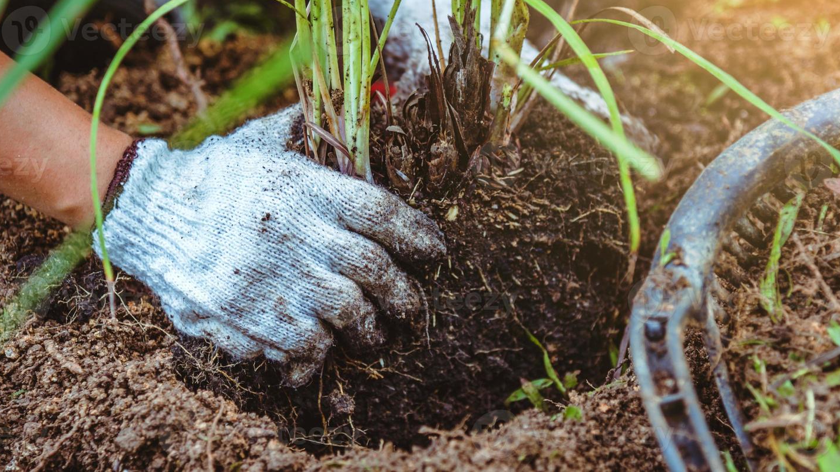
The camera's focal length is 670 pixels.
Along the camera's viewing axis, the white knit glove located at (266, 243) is 0.377 m out.
